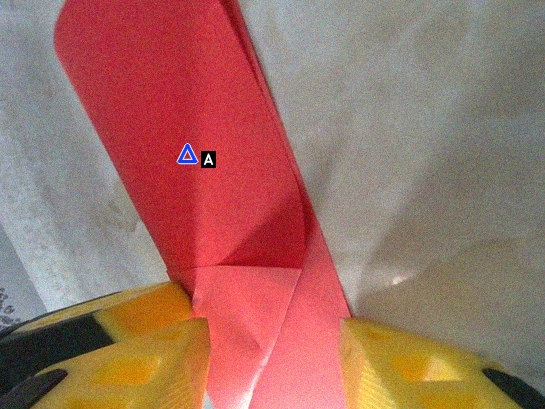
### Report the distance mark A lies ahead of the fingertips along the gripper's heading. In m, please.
Approximately 0.042m

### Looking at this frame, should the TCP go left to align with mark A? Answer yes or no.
Yes

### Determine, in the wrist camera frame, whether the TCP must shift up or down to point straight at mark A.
Up

